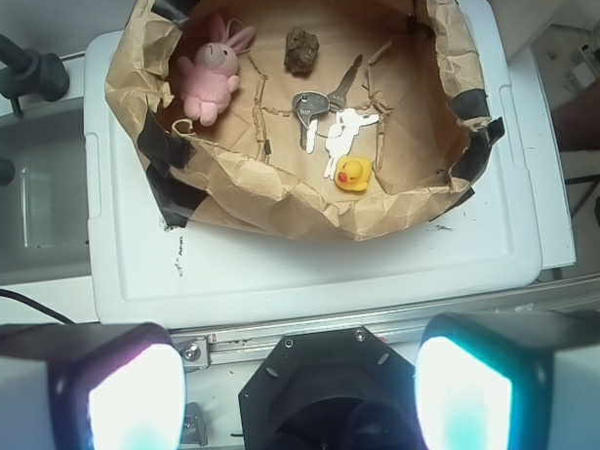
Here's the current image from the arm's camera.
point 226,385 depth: 276 millimetres
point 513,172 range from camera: 294 millimetres
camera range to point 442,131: 287 millimetres
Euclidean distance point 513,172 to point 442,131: 79 millimetres
